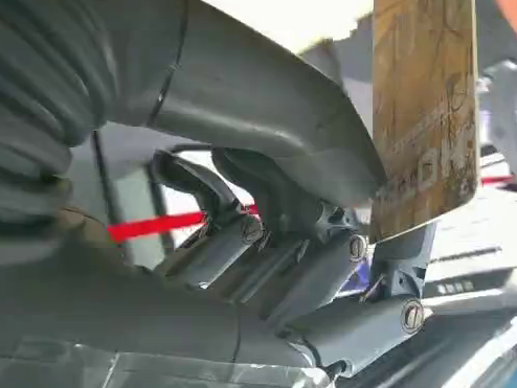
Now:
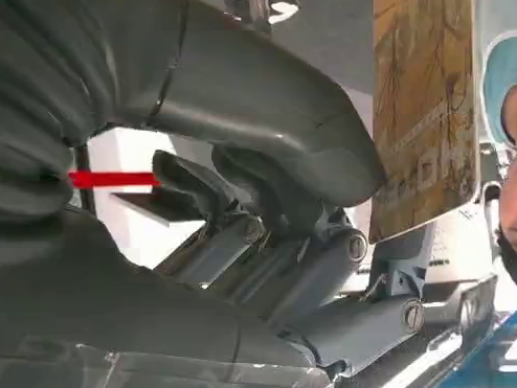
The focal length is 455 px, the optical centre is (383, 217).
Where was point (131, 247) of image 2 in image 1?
hidden
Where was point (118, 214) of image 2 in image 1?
hidden
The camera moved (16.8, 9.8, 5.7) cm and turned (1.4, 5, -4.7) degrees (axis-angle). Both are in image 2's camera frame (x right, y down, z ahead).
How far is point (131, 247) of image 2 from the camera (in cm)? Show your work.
Same point in image 1: hidden, so can't triangulate
Depth ≈ 329.7 cm
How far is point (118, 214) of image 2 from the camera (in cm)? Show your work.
Same point in image 1: hidden, so can't triangulate
Depth ≈ 330.1 cm
